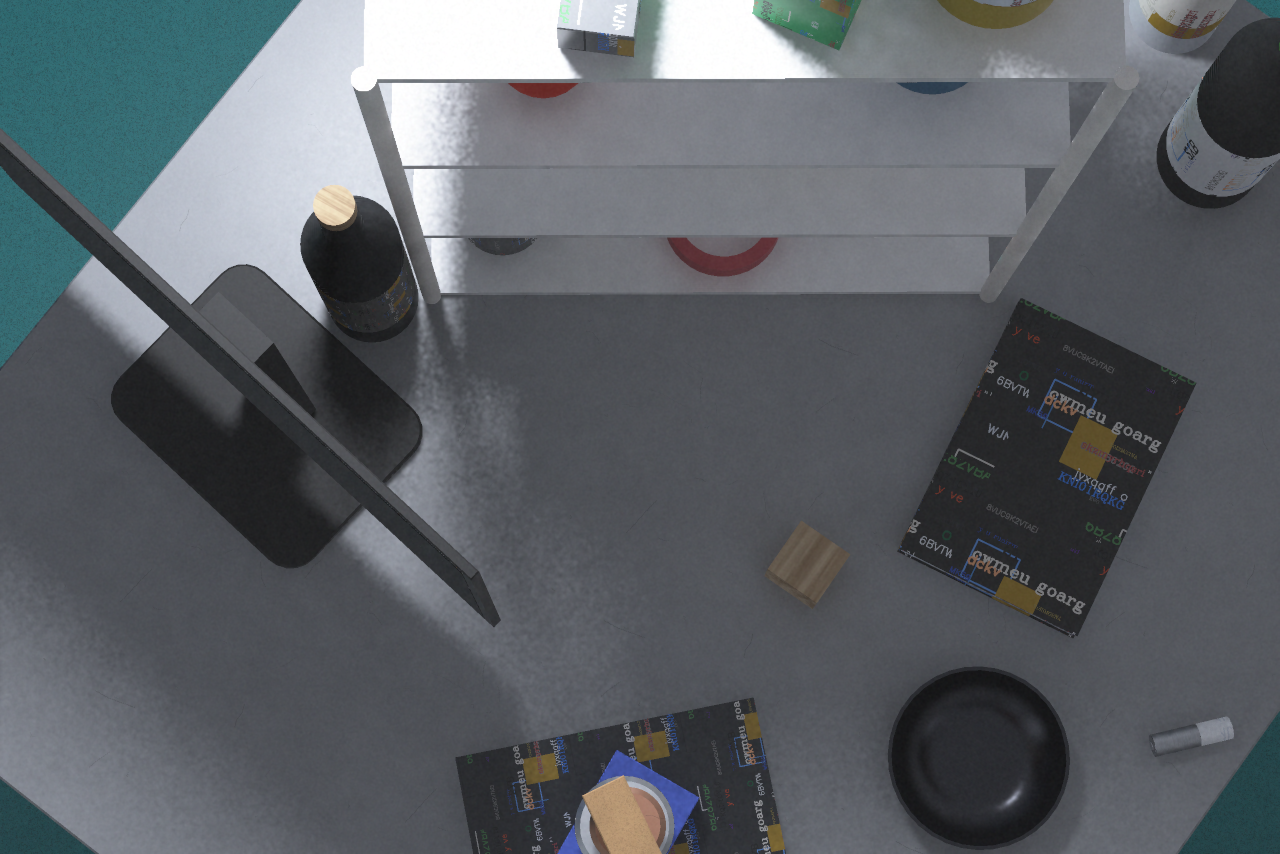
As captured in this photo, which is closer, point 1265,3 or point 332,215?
point 332,215

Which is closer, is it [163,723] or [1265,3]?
[163,723]

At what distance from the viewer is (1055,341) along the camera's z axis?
2.13 meters

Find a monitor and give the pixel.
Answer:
(237, 432)

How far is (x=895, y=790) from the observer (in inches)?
80.89

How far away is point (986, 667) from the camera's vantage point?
207.2cm

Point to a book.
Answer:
(1047, 468)

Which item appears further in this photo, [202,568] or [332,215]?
[202,568]

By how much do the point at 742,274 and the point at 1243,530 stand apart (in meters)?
0.46

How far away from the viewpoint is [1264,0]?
303.1cm

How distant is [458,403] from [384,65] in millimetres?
600

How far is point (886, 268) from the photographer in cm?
215.3

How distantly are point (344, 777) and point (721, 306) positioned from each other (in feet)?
1.62

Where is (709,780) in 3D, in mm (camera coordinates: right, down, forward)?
(56, 283, 2076)

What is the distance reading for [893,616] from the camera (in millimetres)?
2113

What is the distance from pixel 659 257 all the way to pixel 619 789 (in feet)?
1.95

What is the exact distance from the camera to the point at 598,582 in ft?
6.94

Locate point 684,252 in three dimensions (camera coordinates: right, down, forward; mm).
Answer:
(36, -143, 2129)

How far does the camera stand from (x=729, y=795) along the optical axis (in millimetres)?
2074
